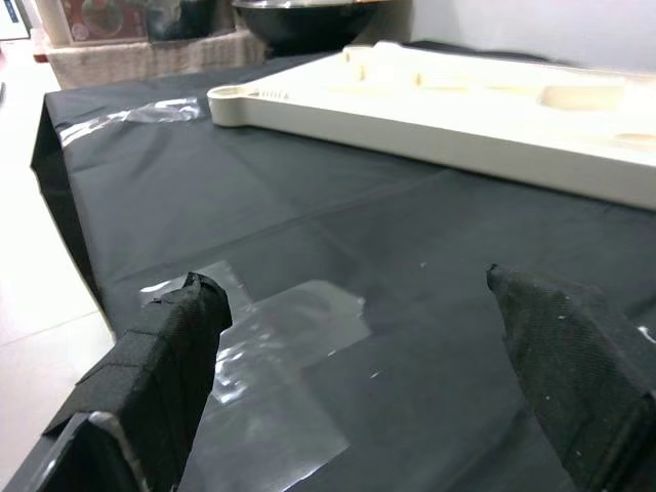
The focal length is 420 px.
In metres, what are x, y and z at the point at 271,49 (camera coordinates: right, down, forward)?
(-0.173, -0.487, 1.035)

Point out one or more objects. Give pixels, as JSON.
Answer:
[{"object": "crumpled clear plastic bag", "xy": [277, 350]}]

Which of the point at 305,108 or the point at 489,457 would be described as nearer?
the point at 489,457

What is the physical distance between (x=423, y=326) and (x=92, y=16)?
3.909 feet

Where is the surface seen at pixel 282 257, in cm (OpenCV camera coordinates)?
(-3.9, 0.9, 28.4)

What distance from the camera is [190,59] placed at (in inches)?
45.07

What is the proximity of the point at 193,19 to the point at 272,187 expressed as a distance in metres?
0.996

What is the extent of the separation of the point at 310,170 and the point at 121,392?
1.154ft

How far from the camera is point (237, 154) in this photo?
1.435 ft

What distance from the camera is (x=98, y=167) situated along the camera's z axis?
0.414 metres

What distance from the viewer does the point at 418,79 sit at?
595mm

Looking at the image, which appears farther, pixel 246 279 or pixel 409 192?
pixel 409 192

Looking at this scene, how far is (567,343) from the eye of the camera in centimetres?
7.4

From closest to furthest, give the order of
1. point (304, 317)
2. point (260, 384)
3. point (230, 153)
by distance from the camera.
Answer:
point (260, 384) → point (304, 317) → point (230, 153)

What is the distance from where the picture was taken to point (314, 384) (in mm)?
197

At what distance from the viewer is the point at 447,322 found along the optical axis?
23.0 centimetres

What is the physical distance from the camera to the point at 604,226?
0.311 meters

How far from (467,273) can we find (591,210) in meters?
0.141
